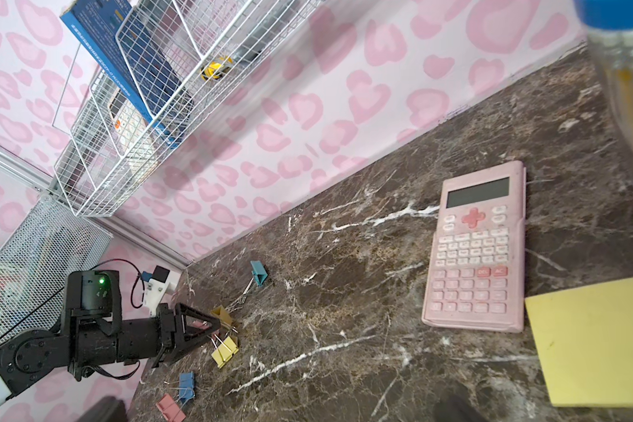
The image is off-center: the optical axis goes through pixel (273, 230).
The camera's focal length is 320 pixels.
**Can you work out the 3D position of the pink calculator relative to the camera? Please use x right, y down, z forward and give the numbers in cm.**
(18.1, 5.0, 29.0)

